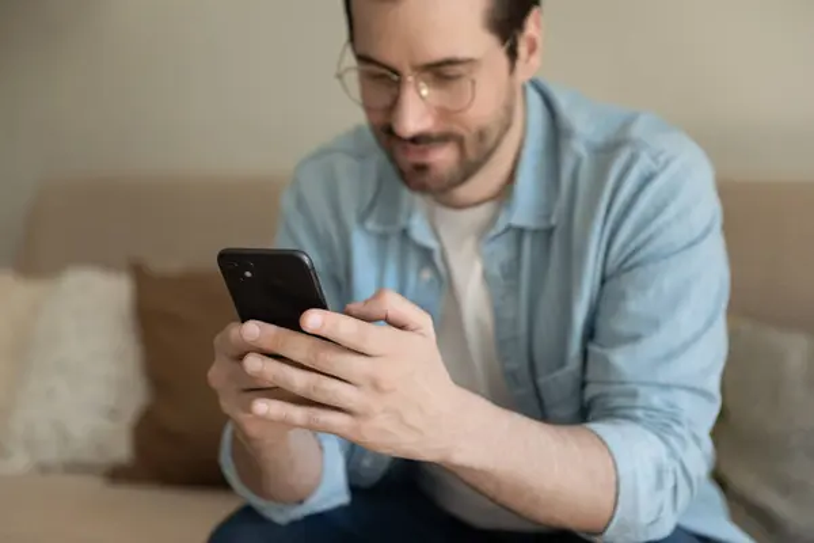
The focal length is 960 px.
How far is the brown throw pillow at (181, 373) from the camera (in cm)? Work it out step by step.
Opposite edges: (191, 268), (170, 484)
Actual size ≈ 35.4 cm
Size in pixels = √((191 - 170)² + (484 - 268)²) = 217 px
Distance from the camera = focal length · actual size / size in pixels = 960 · 35.4 / 217 = 156.6 cm
